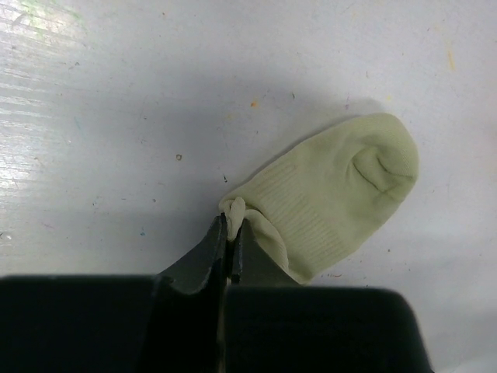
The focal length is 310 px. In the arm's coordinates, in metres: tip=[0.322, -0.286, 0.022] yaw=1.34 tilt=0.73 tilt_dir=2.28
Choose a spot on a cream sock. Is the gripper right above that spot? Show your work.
Cream sock: pixel (320, 200)
Where the gripper would land: (225, 215)
Offset right in the picture ≈ 0.056 m
Offset up in the picture ≈ 0.003 m
Picture right, in the arm's axes = (cos(yaw), sin(yaw)) = (cos(1.34), sin(1.34)) = (0.229, 0.973)
Picture up, in the arm's axes = (-sin(yaw), cos(yaw)) = (-0.973, 0.229)
Move = offset right × picture right + offset up × picture up = 0.056 × (0.229, 0.973) + 0.003 × (-0.973, 0.229) = (0.010, 0.055) m
Goal = tip + move = (0.322, -0.286) + (0.010, 0.055) = (0.332, -0.231) m
Length of the move = √(0.010² + 0.055²) = 0.056 m
Lined up (within 0.02 m)? 0.056 ≥ 0.02, so no
